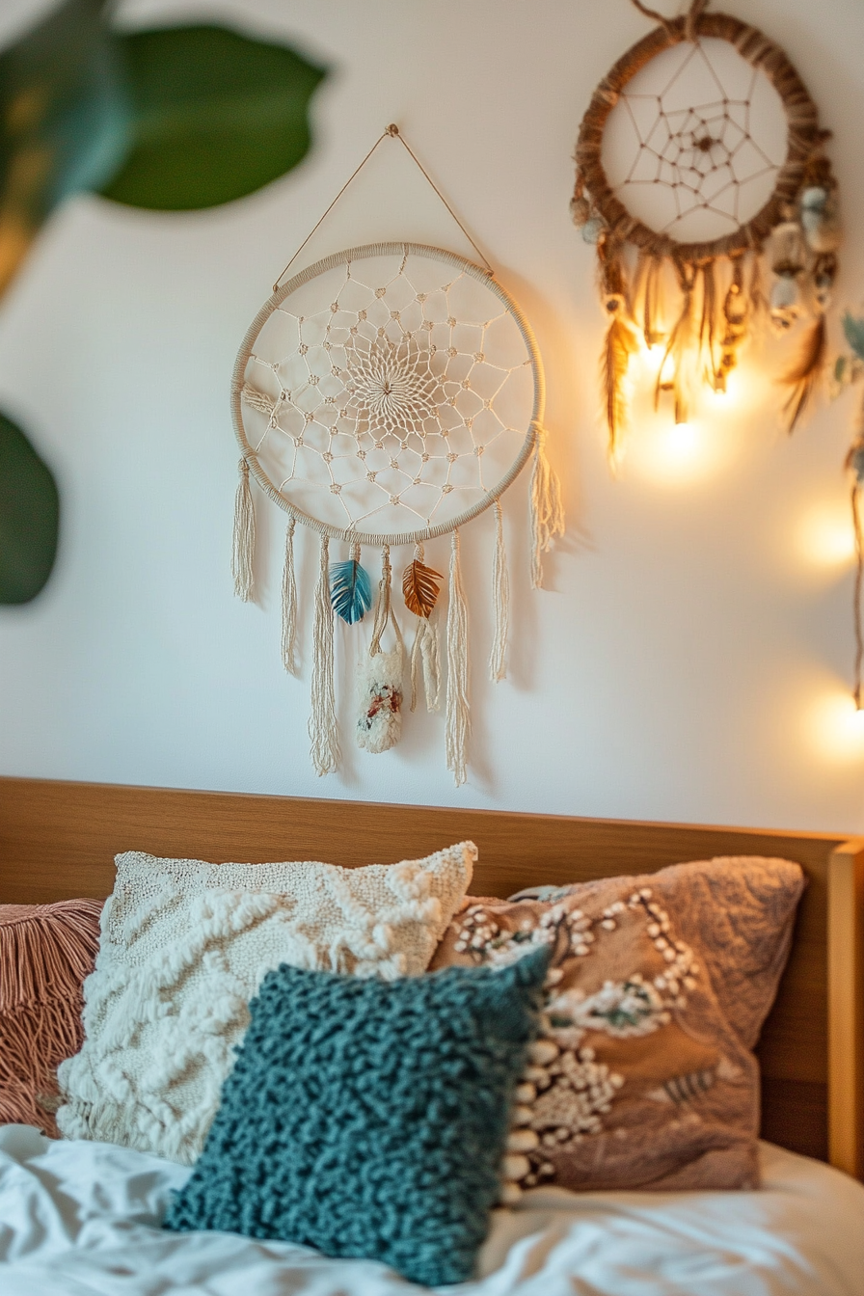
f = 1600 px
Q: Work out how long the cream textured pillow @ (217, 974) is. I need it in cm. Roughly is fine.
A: 54 centimetres
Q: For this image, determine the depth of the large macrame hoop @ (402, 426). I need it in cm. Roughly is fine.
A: 206 centimetres
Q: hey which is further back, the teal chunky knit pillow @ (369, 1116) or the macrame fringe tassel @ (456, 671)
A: The macrame fringe tassel
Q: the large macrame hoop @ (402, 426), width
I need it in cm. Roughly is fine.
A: 41 centimetres
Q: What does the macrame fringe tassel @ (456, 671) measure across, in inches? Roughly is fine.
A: 1 inch
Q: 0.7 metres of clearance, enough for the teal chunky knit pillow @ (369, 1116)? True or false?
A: True
